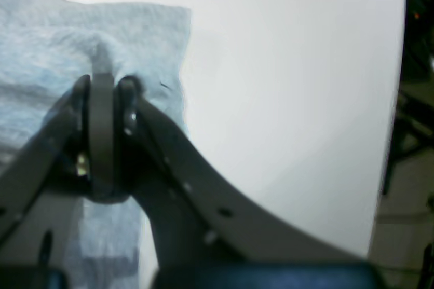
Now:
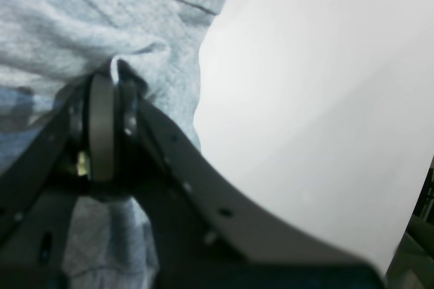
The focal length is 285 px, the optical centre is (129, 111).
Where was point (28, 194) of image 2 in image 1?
on the gripper
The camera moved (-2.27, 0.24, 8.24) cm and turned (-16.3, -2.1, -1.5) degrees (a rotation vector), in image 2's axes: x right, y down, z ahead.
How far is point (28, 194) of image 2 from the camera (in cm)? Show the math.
Same point in image 1: it moves with the camera, so can't triangulate
Estimated depth ≈ 6.3 cm
